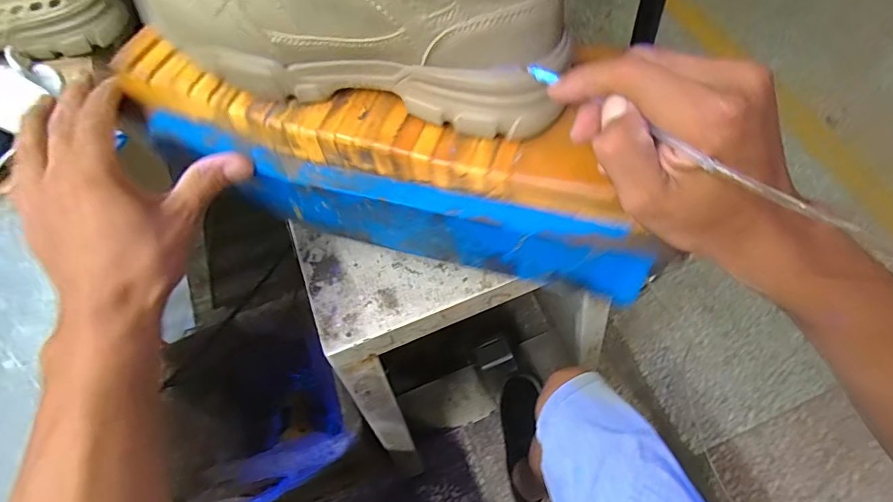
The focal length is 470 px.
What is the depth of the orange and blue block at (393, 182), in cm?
34.4
